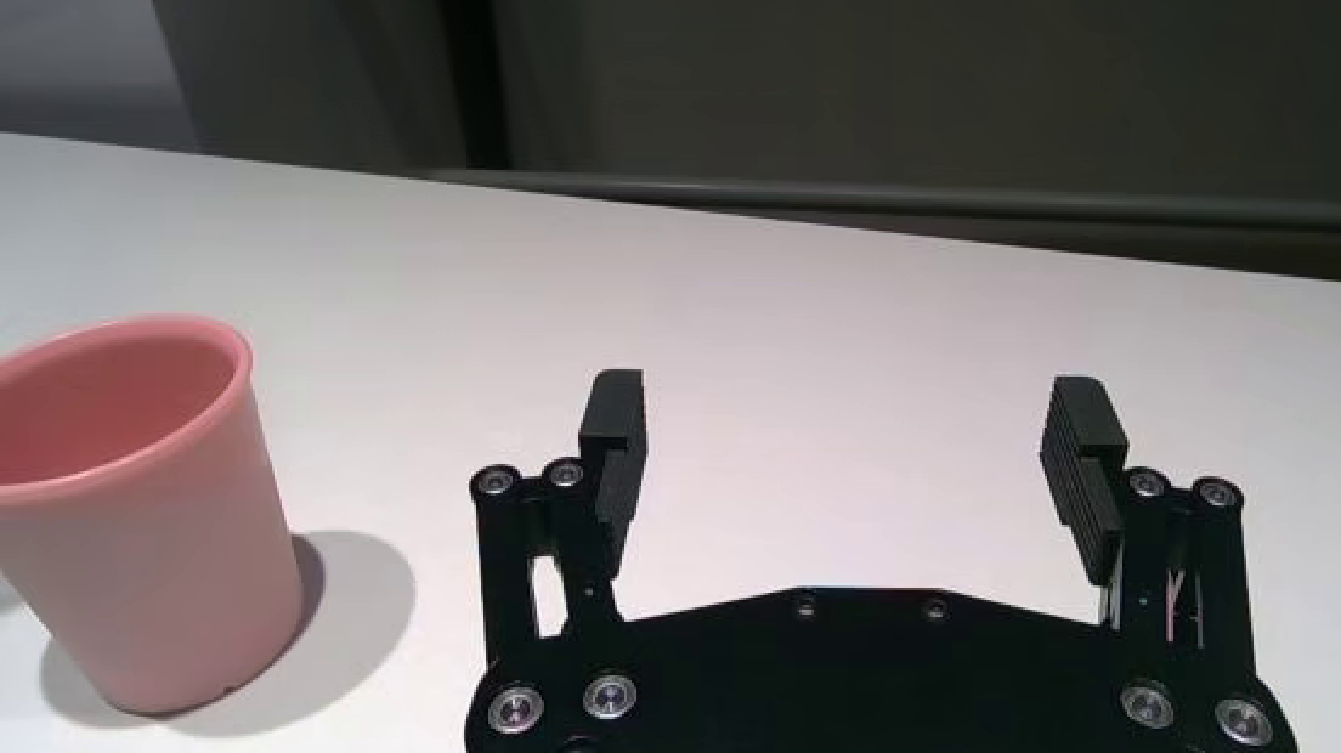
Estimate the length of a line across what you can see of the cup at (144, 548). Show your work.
Actual size ≈ 10.0 cm
Edges: (96, 329), (181, 711)
Size in the image = √((181 - 96)² + (711 - 329)²) = 391 px
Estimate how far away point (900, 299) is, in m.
0.414
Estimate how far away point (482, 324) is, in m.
0.400
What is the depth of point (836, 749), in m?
0.100
